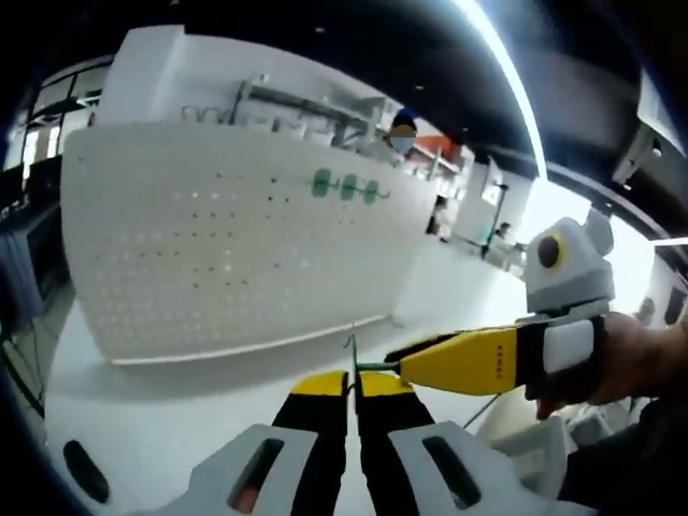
**Is the separation between the surface at (367, 354) and the camera under 0.3 m?**
no

**Is the separation between the white pegboard at (237, 247) and the camera under 0.2 m?**
no

**Is the separation between the surface at (461, 139) and the camera under 7 m?**
yes

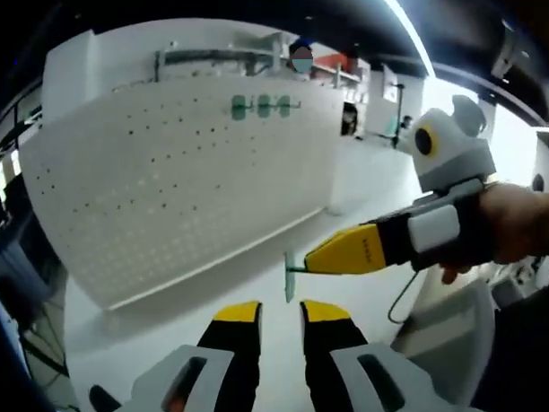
**Is the separation between the surface at (222, 269) and the camera under 0.2 m?**
no

**Is the separation between the surface at (426, 118) and the camera under 0.044 m?**
no

**Is the separation between the surface at (188, 95) and the camera under 0.1 m?**
no

